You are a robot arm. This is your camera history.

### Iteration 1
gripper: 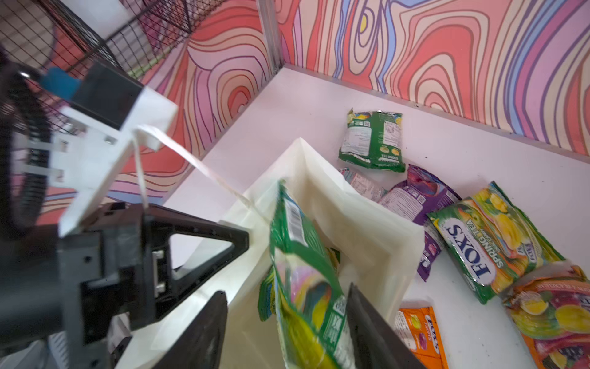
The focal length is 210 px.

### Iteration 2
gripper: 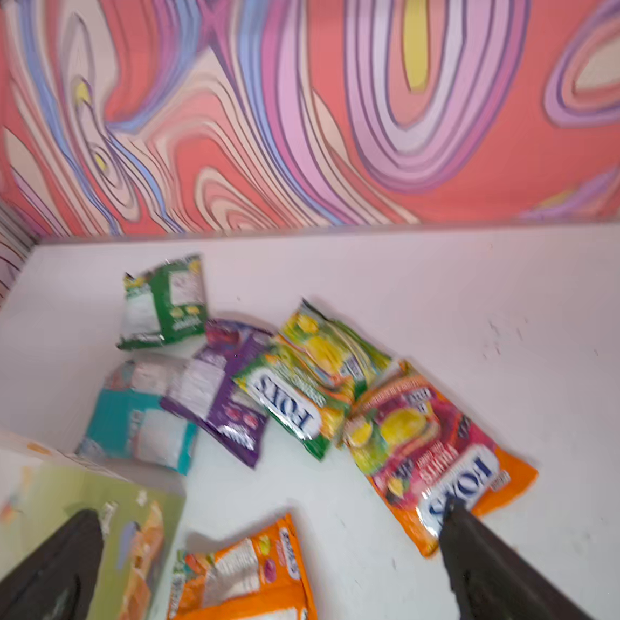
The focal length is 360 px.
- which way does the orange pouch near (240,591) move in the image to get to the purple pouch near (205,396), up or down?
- up
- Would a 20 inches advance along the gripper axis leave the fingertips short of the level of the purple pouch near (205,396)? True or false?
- false
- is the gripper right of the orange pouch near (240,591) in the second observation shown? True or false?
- true
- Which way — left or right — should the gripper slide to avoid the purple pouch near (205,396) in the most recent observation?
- right
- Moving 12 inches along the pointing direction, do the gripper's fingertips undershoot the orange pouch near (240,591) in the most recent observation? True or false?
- false
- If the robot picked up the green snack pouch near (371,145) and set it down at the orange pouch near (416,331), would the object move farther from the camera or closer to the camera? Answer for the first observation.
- closer
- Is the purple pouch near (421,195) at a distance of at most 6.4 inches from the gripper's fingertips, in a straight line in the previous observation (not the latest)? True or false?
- false
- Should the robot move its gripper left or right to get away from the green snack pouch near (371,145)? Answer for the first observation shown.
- left
